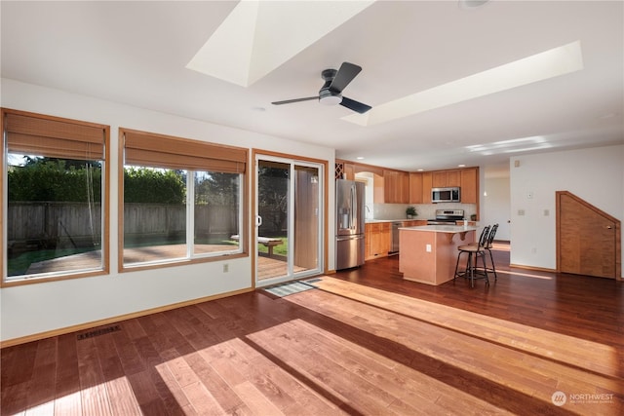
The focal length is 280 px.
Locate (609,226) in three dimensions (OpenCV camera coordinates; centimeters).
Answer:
(537, 33, 507)

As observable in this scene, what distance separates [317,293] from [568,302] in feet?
11.0

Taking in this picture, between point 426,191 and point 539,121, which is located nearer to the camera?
point 539,121

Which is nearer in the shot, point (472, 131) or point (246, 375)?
point (246, 375)

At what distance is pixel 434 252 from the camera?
4.62 metres

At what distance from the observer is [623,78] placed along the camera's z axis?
2455 mm

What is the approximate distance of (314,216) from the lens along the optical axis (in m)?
5.34

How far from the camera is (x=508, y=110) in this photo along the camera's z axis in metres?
3.25

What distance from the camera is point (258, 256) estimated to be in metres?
4.49

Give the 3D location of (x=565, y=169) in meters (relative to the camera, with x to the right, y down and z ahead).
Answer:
(4.95, -0.76, 5.49)

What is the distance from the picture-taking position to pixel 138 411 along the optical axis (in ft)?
5.74

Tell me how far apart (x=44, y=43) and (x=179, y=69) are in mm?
884

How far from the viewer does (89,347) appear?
2561 mm

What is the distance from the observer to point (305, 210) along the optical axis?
206 inches

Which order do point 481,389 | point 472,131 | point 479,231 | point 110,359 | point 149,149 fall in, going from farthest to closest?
point 479,231 → point 472,131 → point 149,149 → point 110,359 → point 481,389

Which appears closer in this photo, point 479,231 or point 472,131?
point 472,131

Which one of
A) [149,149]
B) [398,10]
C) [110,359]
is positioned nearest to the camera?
[398,10]

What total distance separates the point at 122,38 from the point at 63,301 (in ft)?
8.44

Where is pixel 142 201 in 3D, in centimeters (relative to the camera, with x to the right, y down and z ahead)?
(-205, -8, 341)

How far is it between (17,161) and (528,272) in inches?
309

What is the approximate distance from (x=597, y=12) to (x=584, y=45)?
1.39 feet

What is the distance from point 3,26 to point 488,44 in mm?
3260

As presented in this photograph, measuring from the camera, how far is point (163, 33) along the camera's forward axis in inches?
75.1
